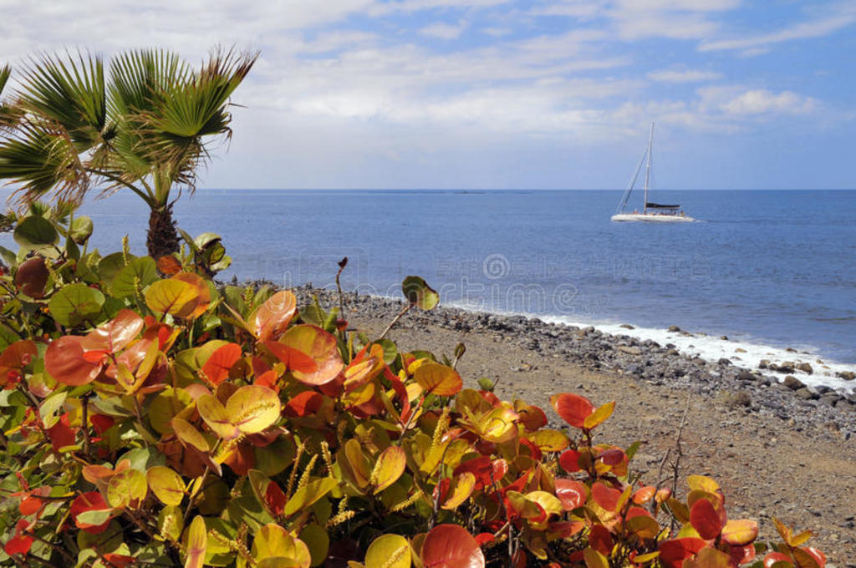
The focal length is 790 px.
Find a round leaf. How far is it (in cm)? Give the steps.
Pixel: (316, 352)
Edges: (295, 325), (332, 379)
Size in the image = sqrt((332 - 295)^2 + (379 - 325)^2) = 65 px
Physical size: about 14.9 cm
Distance = focal length * physical size / size in the image = 790 * 14.9 / 65 = 181.1 cm
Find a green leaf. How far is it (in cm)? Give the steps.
Pixel: (75, 304)
Edges: (49, 311), (104, 296)
Size in the image = sqrt((104 - 49)^2 + (311 - 296)^2) = 57 px
Physical size: about 13.9 cm
Distance = focal length * physical size / size in the image = 790 * 13.9 / 57 = 192.6 cm
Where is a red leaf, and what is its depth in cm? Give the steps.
Pixel: (69, 362)
Edges: (50, 343), (91, 382)
Size in the image = sqrt((91 - 50)^2 + (382 - 343)^2) = 57 px
Physical size: about 12.8 cm
Distance = focal length * physical size / size in the image = 790 * 12.8 / 57 = 177.4 cm
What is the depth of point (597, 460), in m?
1.963
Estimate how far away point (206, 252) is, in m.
2.315
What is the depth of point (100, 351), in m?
1.823
